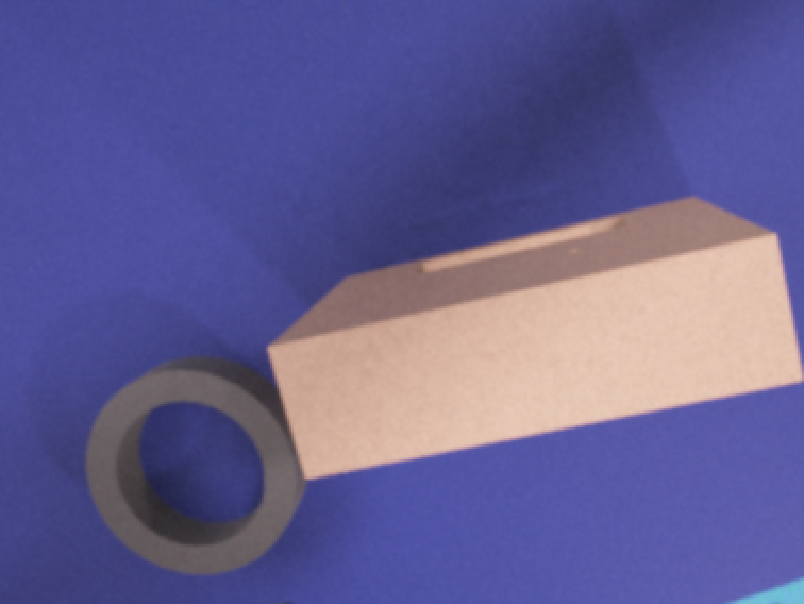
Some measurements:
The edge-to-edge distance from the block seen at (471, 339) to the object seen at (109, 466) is 46 millimetres.
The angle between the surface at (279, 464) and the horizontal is 0 degrees.
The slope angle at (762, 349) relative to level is 0 degrees.
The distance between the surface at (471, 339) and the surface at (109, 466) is 233 millimetres.
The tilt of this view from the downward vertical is 15 degrees.
